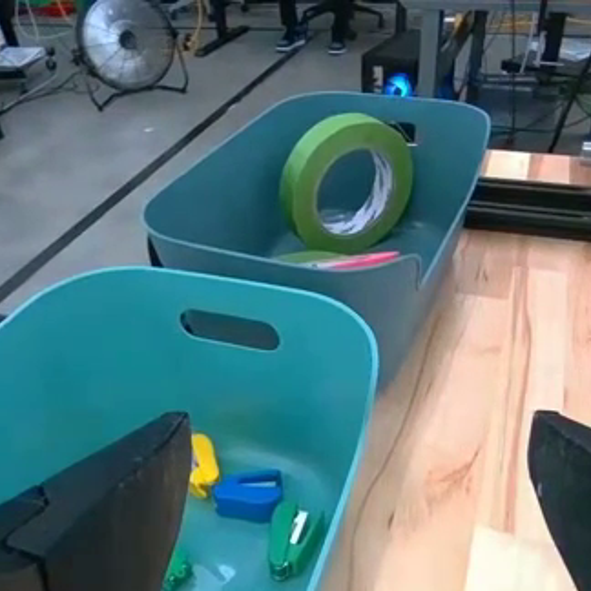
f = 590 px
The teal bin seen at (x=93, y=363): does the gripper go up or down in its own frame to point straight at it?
Down.
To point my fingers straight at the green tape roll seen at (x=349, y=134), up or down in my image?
Up.
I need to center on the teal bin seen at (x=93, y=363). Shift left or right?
Left.
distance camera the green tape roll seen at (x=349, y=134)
Approx. 46.9 cm.
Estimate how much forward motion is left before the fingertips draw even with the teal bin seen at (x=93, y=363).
Approx. 21.8 cm.
